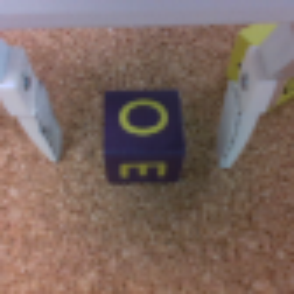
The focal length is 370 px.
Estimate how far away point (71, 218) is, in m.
0.17
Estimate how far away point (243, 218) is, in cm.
17.7
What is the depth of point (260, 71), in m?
0.14
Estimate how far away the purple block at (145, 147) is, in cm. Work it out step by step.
True size: about 4.1 cm
Edge pixels: (145, 92), (145, 180)
Apparent size = 180 - 92 = 88 px
Depth = focal length * true size / apparent size = 370 * 4.1 / 88 = 17.2 cm
